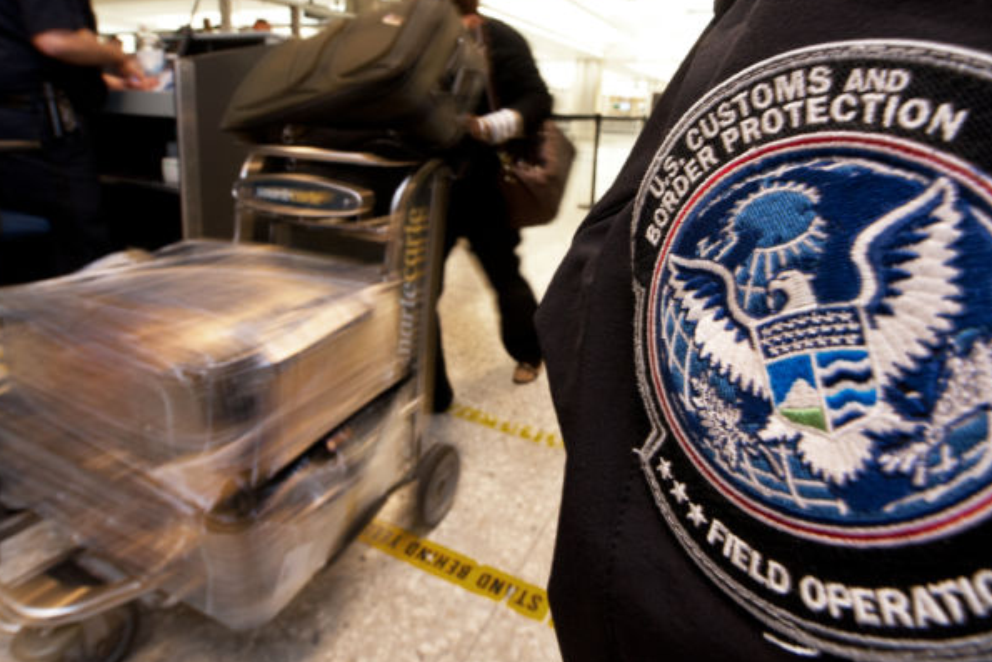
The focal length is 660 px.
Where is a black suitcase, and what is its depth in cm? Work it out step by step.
Pixel: (365, 82)
Edges: (225, 112), (482, 59)
Apparent size = √((482 − 225)² + (112 − 59)²) = 262 px
Real size ≈ 56.8 cm
Depth = focal length × real size / apparent size = 660 × 56.8 / 262 = 143.1 cm
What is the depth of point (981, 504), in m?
0.503
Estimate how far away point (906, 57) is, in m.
0.532
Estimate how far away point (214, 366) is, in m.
1.009
